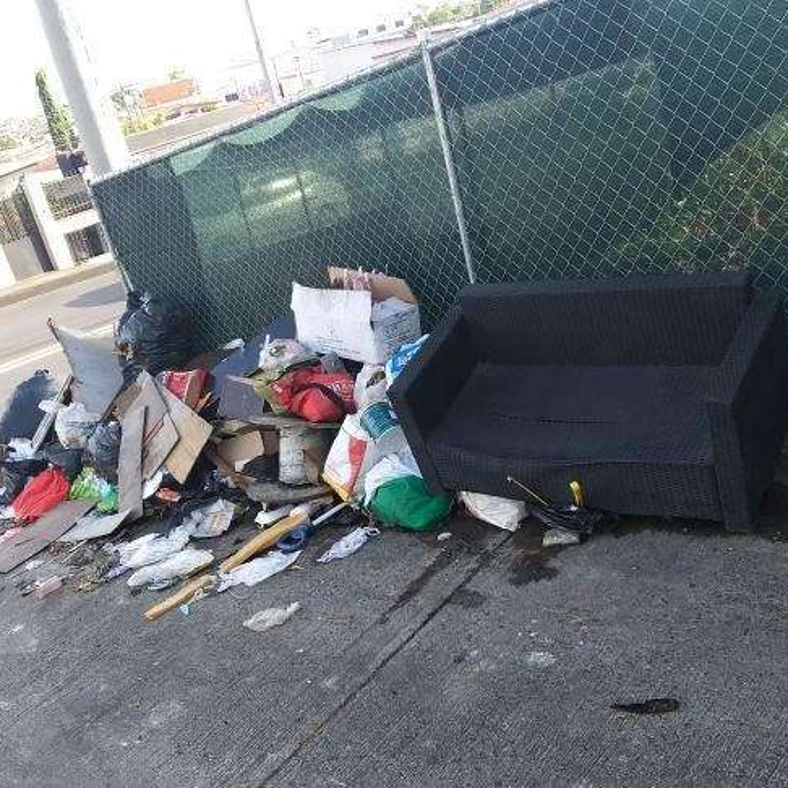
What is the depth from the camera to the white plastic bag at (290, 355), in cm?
508.6
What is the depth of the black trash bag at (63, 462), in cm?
587.9
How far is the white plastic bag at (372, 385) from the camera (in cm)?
456.6
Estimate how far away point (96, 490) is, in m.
5.63
